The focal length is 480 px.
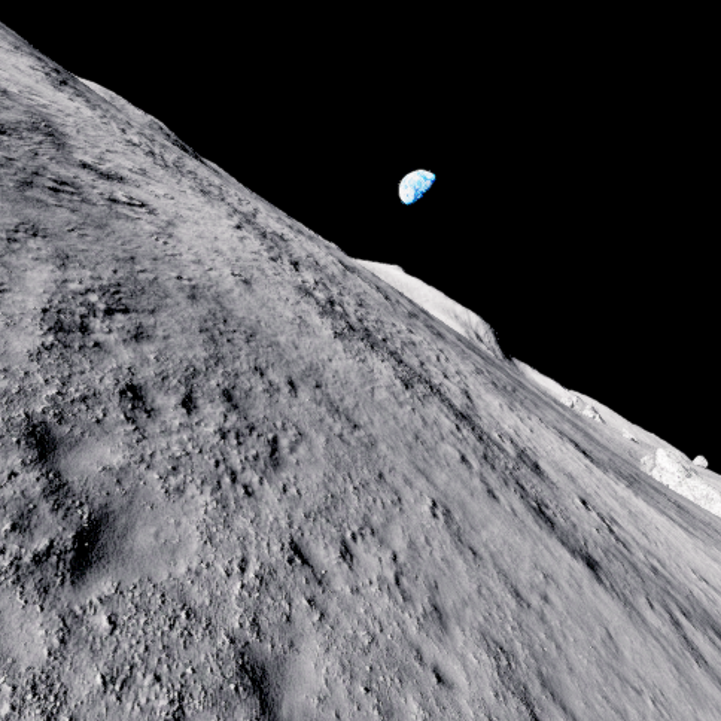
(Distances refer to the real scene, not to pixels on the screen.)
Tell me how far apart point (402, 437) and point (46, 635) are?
1091cm

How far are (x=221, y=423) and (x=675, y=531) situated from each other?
2796 centimetres

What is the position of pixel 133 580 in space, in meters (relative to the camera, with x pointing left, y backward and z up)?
(2.60, -6.06, -2.53)

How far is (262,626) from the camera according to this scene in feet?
21.5

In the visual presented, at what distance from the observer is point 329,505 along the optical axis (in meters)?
9.64

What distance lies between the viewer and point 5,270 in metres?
9.92

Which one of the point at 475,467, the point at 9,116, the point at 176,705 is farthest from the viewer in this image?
the point at 9,116

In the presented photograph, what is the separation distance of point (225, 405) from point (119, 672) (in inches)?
225

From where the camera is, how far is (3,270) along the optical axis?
389 inches

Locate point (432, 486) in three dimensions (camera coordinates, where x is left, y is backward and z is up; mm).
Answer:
(-2036, -13246, -3394)

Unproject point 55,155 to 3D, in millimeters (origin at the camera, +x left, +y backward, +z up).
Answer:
(12221, -19766, 8356)

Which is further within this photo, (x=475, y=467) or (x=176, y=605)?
(x=475, y=467)

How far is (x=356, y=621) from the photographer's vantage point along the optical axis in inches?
297

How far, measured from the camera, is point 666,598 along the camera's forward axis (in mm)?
16176

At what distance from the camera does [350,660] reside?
272 inches

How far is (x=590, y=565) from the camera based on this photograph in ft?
49.0

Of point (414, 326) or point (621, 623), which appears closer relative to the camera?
point (621, 623)

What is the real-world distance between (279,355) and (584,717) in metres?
11.0

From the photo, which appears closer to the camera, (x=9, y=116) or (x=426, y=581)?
(x=426, y=581)

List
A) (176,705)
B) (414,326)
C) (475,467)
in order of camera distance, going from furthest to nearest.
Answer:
(414,326) → (475,467) → (176,705)

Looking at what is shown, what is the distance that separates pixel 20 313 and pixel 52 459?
3665mm

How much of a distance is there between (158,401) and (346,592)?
4.73 m

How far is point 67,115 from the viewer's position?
3341 cm
